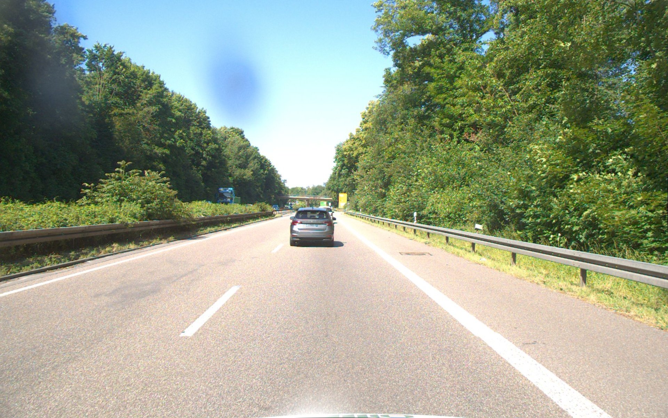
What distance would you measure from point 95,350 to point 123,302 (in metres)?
3.00

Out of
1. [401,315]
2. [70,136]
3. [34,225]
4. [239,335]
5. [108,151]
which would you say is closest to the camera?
[239,335]

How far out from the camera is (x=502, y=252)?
17937 millimetres

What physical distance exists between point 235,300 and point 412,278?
4507 mm

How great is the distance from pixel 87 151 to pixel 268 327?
179 feet

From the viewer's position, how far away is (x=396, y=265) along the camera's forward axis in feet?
48.9

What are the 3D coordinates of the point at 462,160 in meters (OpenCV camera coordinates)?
(7.28, -2.53, 33.16)

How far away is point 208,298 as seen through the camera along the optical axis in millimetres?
9260

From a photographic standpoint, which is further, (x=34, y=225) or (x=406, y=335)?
(x=34, y=225)

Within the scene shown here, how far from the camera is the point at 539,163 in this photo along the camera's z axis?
16.2m

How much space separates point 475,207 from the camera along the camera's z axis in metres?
23.7

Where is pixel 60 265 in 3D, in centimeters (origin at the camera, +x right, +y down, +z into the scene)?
(-672, 137, 1353)

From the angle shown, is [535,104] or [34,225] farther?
[535,104]

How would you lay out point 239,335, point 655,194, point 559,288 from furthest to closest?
1. point 655,194
2. point 559,288
3. point 239,335

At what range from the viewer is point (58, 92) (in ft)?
162

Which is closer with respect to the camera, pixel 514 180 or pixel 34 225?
pixel 34 225

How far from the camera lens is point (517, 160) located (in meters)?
21.1

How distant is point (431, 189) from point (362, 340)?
28114mm

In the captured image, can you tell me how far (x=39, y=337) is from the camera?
6524 mm

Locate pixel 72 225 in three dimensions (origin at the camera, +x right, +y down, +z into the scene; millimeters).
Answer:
(-7521, 541, 15809)

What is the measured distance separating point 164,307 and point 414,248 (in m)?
14.0

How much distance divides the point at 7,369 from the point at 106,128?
62.4 metres

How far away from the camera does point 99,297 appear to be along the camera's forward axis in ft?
30.6
